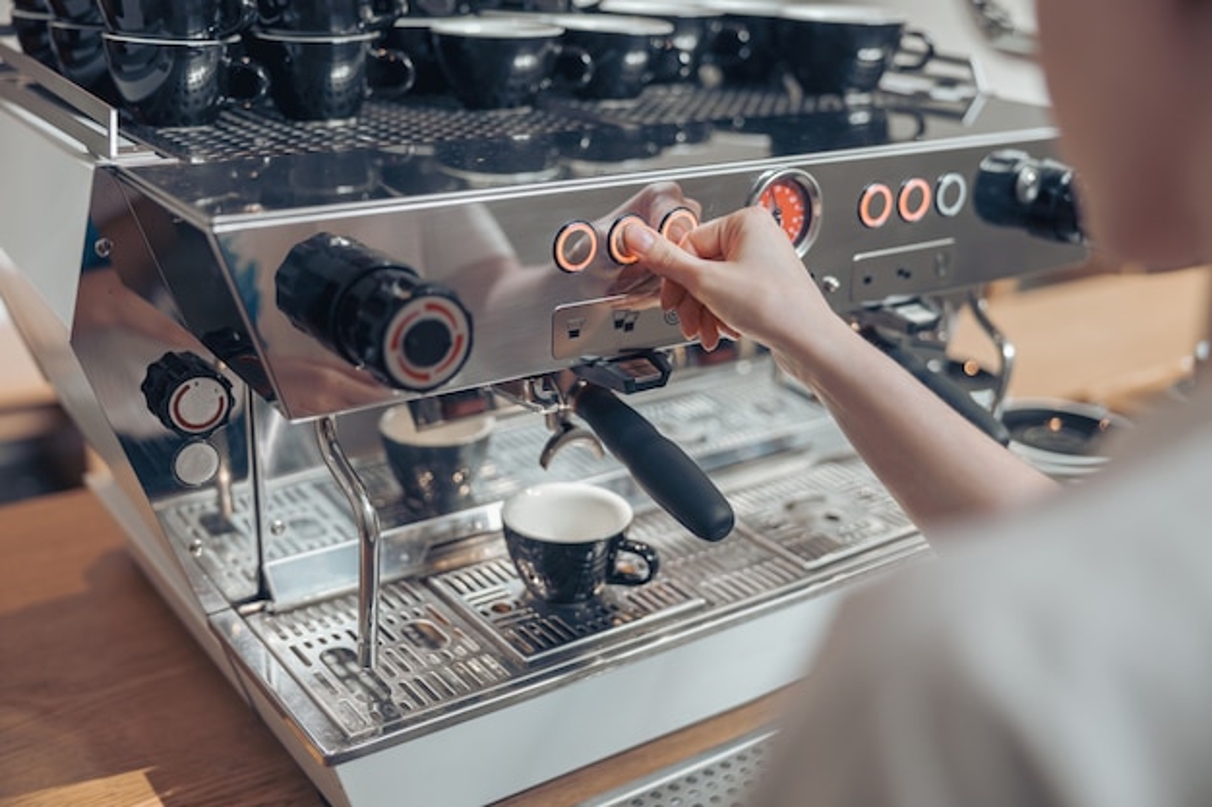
Tell me the depth offset from the round control dial at <374, 312> to the cup on machine top at <182, 78>. Roughly is fine.
=> 6 inches
Please give distance of point <99, 370> from the round control dial at <374, 312>. Roughly is fine.
=> 10 inches
Could you estimate how far the espresso cup on drip tray at <574, 542> is from the camera? Roughly is fine.
=> 49 inches
